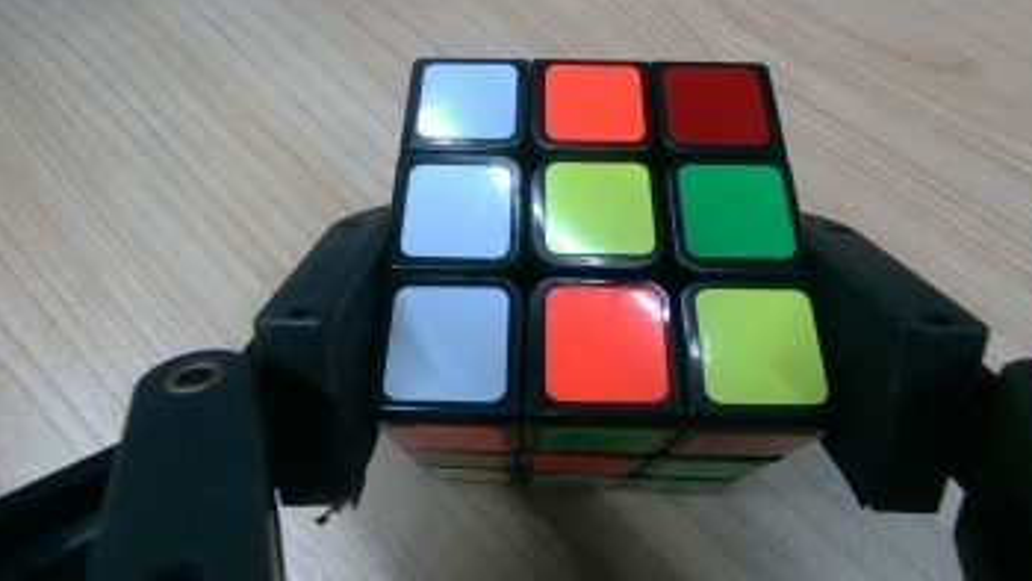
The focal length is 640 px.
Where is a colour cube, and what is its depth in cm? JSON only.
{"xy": [602, 358], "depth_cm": 6.8}
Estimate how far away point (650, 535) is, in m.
0.117
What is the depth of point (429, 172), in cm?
8.0
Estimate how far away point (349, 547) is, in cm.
11.7
